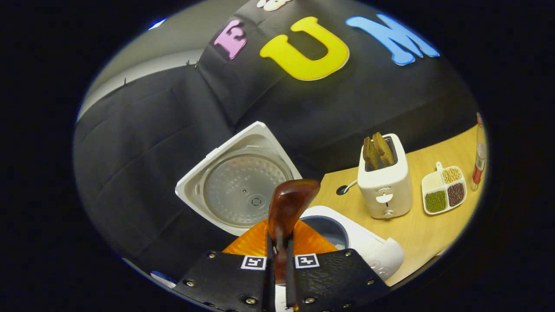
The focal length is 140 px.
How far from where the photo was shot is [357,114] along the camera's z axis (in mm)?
441

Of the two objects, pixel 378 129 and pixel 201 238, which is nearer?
pixel 378 129

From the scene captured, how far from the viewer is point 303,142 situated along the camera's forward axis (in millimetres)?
657

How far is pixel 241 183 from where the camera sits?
0.881 ft

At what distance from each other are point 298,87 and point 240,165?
456mm

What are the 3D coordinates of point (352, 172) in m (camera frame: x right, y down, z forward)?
(0.335, 0.073, 0.570)

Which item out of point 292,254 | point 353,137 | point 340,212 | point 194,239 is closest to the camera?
point 292,254

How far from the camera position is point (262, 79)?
55.9 centimetres

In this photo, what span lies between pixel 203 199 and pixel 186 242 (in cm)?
79.4

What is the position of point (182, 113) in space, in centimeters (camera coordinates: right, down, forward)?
(-72.8, -38.6, 82.0)

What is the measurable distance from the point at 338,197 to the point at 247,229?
0.37 meters

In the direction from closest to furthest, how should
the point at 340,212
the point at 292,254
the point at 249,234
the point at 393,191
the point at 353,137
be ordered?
the point at 292,254 → the point at 249,234 → the point at 393,191 → the point at 340,212 → the point at 353,137

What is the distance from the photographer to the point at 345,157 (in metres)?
0.61

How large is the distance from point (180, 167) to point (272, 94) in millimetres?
774

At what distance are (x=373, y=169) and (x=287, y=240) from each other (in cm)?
28.9

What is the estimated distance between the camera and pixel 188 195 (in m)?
0.23

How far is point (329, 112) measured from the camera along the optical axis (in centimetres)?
51.9

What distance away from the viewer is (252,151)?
260 mm

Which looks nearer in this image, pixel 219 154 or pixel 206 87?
pixel 219 154

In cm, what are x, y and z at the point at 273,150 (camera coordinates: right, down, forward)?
(-0.9, -1.7, 26.8)

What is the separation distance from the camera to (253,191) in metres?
0.28

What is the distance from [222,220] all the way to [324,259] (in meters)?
0.27

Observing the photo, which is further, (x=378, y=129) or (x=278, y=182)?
(x=378, y=129)
